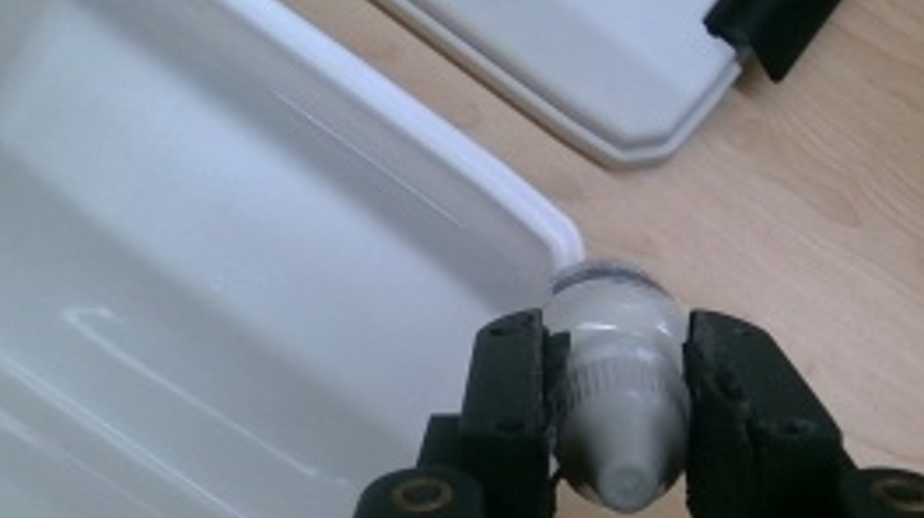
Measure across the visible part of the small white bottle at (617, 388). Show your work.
Actual span ≈ 1.6 cm
Edge pixels: (561, 388), (684, 388)
Span in the image = 684 - 561 = 123 px
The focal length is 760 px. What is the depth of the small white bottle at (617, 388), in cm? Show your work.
Depth = focal length × actual span / span in the image = 760 × 1.6 / 123 = 9.9 cm
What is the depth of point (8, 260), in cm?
29.8
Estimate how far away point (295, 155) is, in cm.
29.6
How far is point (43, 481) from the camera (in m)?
0.30
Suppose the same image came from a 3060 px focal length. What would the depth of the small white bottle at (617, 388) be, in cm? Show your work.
Depth = focal length × actual span / span in the image = 3060 × 1.6 / 123 = 39.8 cm
